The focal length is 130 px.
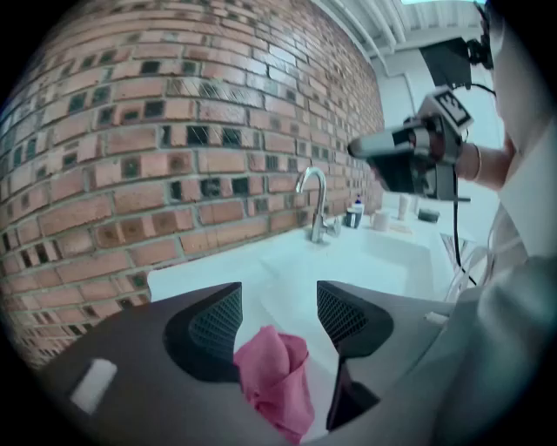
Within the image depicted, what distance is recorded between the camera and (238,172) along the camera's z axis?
309 mm

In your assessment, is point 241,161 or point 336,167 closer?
point 241,161

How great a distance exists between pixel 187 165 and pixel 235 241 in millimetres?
223

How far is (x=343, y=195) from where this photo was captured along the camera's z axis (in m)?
0.66

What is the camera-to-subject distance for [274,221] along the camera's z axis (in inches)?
16.37

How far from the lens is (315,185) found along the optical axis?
49.7 cm

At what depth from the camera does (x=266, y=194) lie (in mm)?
375

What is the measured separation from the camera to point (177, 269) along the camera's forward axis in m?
0.25

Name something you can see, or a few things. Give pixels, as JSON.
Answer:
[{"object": "cloth", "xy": [277, 374]}]

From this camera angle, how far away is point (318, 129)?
17.34 inches

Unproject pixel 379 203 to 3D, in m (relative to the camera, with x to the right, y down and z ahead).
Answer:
(1.047, -0.184, 1.195)

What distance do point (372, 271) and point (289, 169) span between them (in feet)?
1.47

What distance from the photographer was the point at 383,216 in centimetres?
53.6

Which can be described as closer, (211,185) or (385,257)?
(211,185)

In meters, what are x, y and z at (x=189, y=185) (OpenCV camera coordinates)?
(-0.197, -0.078, 0.248)

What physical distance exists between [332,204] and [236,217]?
458 millimetres

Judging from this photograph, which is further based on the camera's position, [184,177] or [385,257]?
[385,257]

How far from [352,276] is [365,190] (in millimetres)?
760
